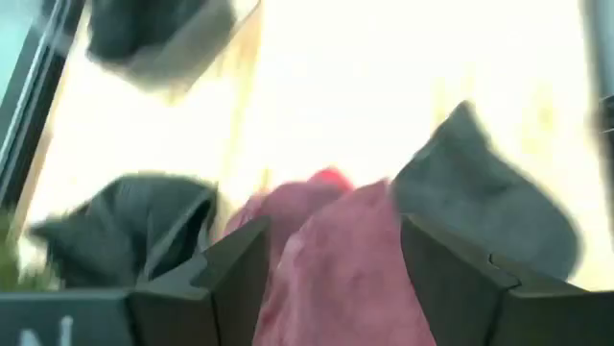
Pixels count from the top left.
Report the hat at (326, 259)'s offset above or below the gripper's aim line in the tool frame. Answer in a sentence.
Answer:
You'd move 3.8 inches down.
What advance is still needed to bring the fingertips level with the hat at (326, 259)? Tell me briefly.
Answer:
4.7 inches along the approach axis.
